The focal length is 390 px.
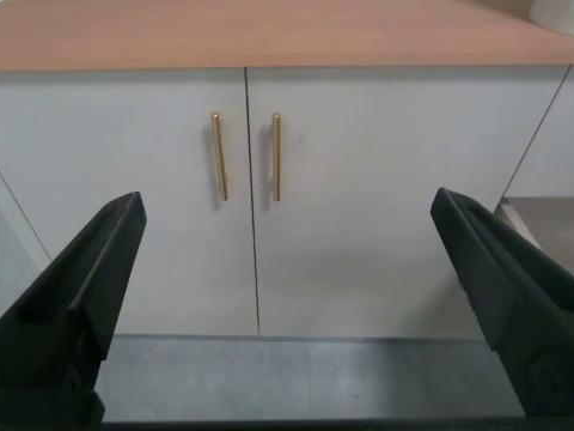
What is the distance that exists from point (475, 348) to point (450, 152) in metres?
0.720

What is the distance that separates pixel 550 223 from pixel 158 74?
87.2 centimetres

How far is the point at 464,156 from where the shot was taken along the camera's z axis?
2.024 ft

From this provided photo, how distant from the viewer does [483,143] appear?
1.976ft

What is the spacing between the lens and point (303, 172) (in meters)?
0.629

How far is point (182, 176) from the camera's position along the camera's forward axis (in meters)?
0.624

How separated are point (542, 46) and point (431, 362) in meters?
0.818

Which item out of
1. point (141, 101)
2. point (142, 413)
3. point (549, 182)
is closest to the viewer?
point (141, 101)

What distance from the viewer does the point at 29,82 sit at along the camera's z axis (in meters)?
0.502

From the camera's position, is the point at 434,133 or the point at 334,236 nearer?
the point at 434,133

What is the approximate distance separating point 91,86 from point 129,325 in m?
0.624

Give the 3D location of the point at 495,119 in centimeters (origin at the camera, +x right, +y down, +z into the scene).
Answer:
(29.7, -13.7, 57.3)

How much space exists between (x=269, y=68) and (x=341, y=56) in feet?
0.300

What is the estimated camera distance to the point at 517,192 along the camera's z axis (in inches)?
26.50

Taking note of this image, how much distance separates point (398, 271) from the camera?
0.815m

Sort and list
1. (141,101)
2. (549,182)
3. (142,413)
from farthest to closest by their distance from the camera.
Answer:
(142,413) → (549,182) → (141,101)

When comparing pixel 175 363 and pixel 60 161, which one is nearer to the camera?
pixel 60 161

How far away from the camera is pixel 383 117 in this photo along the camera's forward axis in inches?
22.23

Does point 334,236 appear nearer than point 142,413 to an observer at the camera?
Yes

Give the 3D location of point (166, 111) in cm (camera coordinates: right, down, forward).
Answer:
(-17.0, -14.6, 54.1)

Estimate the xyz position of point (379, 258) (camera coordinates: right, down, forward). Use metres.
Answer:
(0.182, 0.084, 0.782)

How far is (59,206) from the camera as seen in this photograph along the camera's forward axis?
0.658 metres

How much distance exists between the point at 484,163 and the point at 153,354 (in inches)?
36.60
